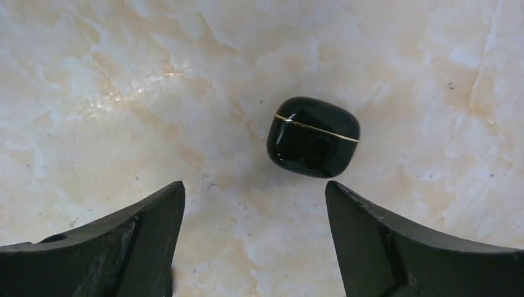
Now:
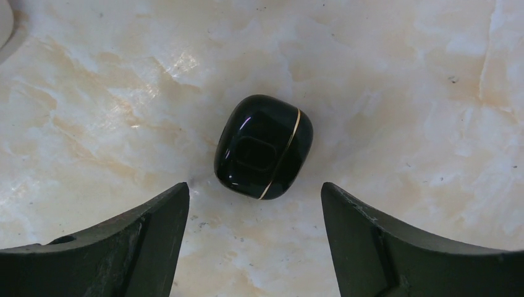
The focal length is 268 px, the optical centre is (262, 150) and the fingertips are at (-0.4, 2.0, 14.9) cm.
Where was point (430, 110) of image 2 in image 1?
[429, 109]
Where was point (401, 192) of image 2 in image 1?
[395, 183]
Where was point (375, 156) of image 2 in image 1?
[378, 144]
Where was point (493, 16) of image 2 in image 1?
[488, 37]
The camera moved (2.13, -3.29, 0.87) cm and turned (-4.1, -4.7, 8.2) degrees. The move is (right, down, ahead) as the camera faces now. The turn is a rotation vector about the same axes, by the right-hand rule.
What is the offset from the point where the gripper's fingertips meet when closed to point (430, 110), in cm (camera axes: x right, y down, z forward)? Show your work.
Same point in image 1: (429, 109)
Lens distortion: small
Corrected for the turn = (429, 109) rotated by (4.1, 4.7, -8.2) degrees = (455, 59)
Disparity in y = 59 - 110 = -51 px
Pixels from centre = 59 - 150 = -91 px
Depth = (focal length * move down - pixels from centre * move ahead) / disparity = (268 * (-3.29) - (-91) * 0.87) / (-51) = (-881.72 - (-79.17)) / (-51) = -802.55 / (-51) = 15.7 cm
Right of the camera: about 10.0 cm
Down from the camera: about -2.4 cm
From the fingertips = (right, down, depth) - fingertips = (10.0, -2.4, 15.7) - (-0.4, 2.0, 14.9) = (10.4, -4.4, 0.8) cm
Is that point where the fingertips would close? no
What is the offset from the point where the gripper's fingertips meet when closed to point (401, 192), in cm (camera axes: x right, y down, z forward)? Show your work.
Same point in image 1: (395, 183)
Lens distortion: small
Corrected for the turn = (395, 183) rotated by (4.1, 4.7, -8.2) degrees = (425, 143)
Disparity in y = 143 - 192 = -49 px
Pixels from centre = 143 - 150 = -7 px
Depth = (focal length * move down - pixels from centre * move ahead) / disparity = (268 * (-3.29) - (-7) * 0.87) / (-49) = (-881.72 - (-6.09)) / (-49) = -875.63 / (-49) = 17.9 cm
Right of the camera = (x - centre x) * depth / focal length = (401 - 262) * 17.9 / 268 = 9.3 cm
Down from the camera = (y - centre y) * depth / focal length = (192 - 150) * 17.9 / 268 = 2.8 cm
From the fingertips = (right, down, depth) - fingertips = (9.3, 2.8, 17.9) - (-0.4, 2.0, 14.9) = (9.7, 0.8, 3.0) cm
Is that point where the fingertips would close? no
